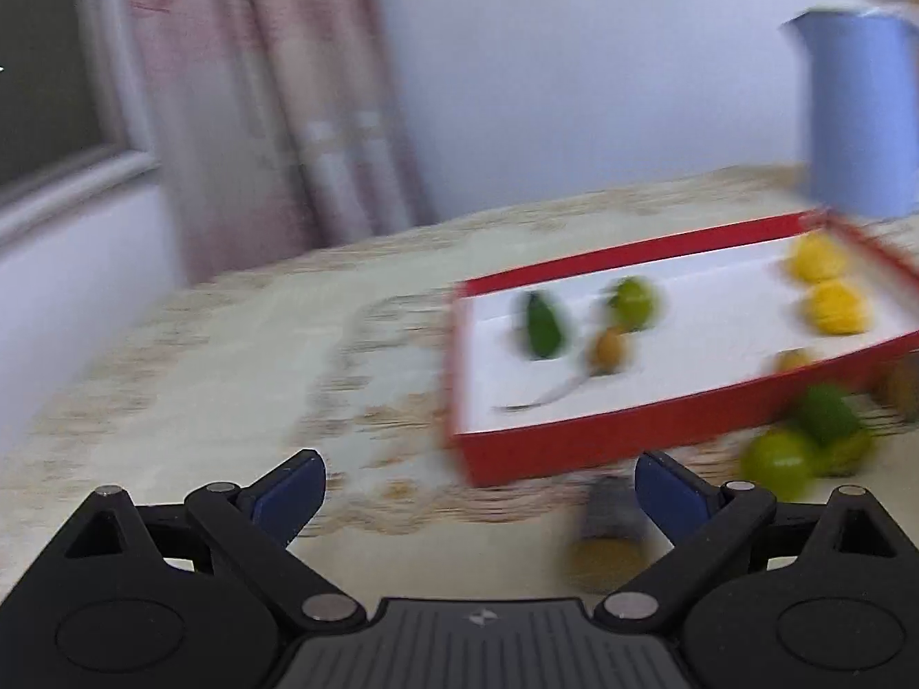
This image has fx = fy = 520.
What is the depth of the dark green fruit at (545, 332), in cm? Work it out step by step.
True span ≈ 4.3 cm
Endpoints: (538, 291), (550, 357)
Span in the image = √((550 - 538)² + (357 - 291)²) = 67 px
Depth = focal length · true span / span in the image = 520 · 4.3 / 67 = 33.4 cm
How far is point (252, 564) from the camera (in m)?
0.068
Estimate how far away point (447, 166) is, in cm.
135.5
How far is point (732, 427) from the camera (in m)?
0.230
